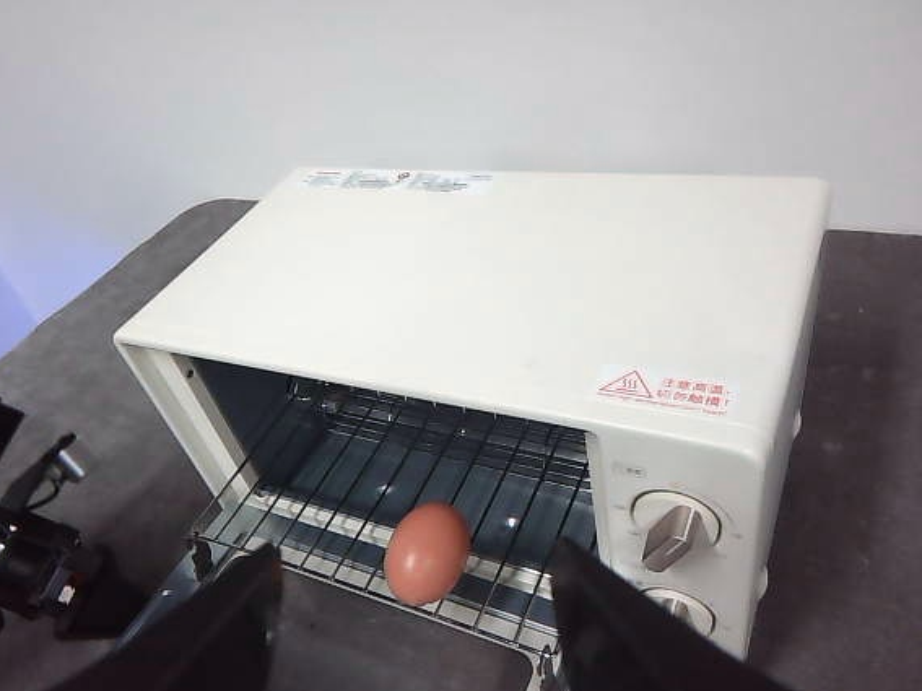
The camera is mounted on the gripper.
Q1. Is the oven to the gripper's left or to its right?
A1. Right

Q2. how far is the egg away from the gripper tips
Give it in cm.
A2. 30.2 cm

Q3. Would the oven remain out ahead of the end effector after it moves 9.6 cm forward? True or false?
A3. True

